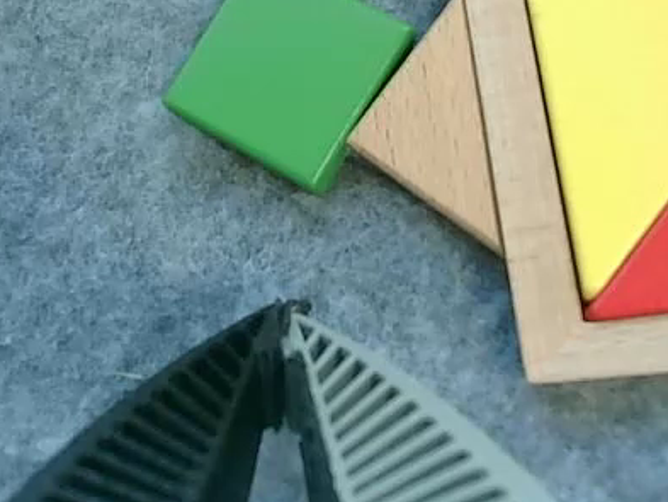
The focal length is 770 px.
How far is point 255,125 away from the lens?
0.143m

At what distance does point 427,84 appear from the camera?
13.9 centimetres

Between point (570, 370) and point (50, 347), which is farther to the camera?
point (50, 347)

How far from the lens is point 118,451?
97mm

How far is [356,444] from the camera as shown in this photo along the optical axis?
3.85 inches

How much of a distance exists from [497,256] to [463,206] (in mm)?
13

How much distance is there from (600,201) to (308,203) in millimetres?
54

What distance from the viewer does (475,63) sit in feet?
0.451

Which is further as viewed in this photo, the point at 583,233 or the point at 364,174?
the point at 364,174

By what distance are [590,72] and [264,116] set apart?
58 millimetres

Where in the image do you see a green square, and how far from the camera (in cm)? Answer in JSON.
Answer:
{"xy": [291, 72], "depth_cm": 14.3}

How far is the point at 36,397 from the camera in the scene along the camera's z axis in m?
0.158

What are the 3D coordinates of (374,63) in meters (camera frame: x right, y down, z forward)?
(0.008, -0.034, 0.140)

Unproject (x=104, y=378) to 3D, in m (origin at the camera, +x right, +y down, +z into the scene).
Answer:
(-0.046, 0.026, 0.155)

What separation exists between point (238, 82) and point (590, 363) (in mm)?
80

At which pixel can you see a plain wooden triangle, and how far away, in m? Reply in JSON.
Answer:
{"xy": [435, 126], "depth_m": 0.138}

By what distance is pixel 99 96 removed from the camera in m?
0.164

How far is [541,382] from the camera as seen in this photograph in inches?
5.04

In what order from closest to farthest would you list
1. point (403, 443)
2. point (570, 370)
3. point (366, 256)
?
1. point (403, 443)
2. point (570, 370)
3. point (366, 256)
